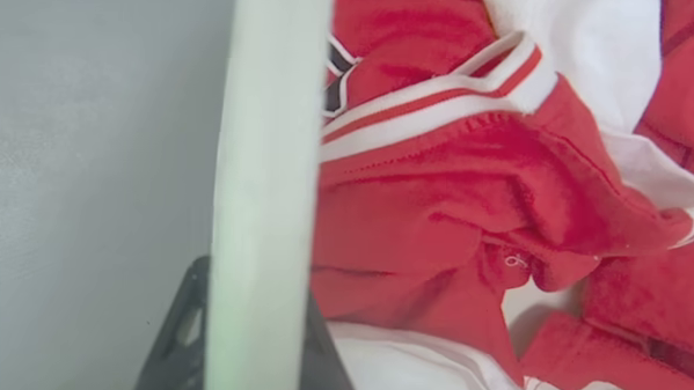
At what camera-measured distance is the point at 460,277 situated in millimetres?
233

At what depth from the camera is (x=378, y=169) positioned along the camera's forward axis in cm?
21.6

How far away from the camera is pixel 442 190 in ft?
0.719

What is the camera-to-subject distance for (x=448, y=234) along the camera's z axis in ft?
0.727

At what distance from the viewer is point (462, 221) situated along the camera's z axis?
0.734 feet

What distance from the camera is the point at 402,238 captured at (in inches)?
8.45

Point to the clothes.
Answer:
(540, 205)

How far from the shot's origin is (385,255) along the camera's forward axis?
21.6 cm

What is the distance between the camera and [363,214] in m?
0.217
